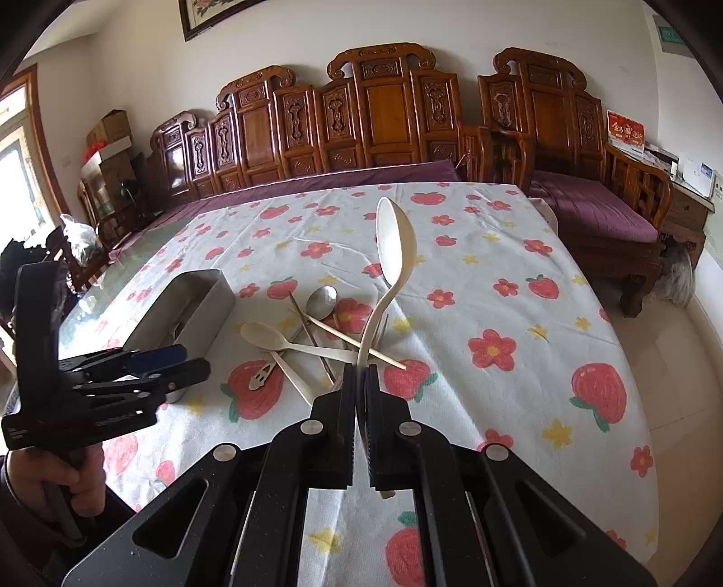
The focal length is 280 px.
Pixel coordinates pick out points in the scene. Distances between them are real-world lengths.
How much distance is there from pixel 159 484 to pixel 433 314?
38.2cm

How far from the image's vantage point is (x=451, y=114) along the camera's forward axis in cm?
101.3

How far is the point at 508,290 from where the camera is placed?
1.097 ft

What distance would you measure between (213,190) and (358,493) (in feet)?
5.882

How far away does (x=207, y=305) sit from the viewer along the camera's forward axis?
338 mm

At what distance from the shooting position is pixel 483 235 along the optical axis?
1.444 feet

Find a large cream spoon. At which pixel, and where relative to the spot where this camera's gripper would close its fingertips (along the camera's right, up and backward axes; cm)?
[395, 252], offset (1.9, 6.6, -2.7)

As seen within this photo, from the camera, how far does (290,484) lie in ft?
0.182

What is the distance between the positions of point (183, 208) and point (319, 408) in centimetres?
185.1

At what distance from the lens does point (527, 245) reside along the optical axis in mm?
402

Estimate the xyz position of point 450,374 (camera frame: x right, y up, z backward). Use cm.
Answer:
(9.0, -6.9, -26.2)

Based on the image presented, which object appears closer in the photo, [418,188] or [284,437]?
[284,437]

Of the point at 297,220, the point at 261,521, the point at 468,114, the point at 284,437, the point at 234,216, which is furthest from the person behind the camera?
the point at 468,114

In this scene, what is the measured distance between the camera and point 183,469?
212 mm

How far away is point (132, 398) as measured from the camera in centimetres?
11.0

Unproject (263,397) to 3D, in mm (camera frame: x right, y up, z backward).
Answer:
(-104, -99, -275)

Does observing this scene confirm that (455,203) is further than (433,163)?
No

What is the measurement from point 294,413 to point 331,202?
525 mm
